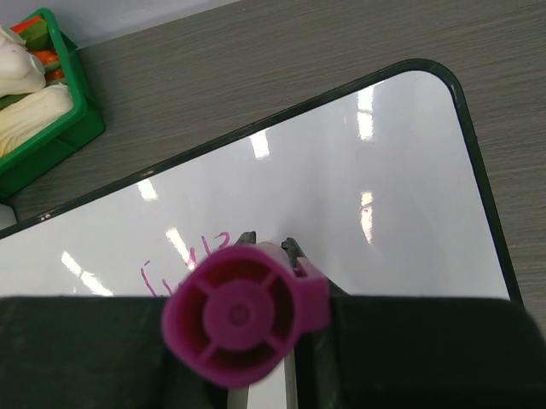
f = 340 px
In this image, the depth of pixel column 174, row 189 is roughly 0.197 metres.
The magenta marker located at column 246, row 317 is at a depth of 0.045 metres.
The z-distance from the camera to pixel column 489, row 126 is 0.333 metres.
The estimated depth of pixel column 417, row 267 from the camera is 0.191 metres.
The z-distance from the camera to pixel column 187, row 204 is 0.199 metres.
The photo places pixel column 272, row 181 at a depth of 0.189 metres.
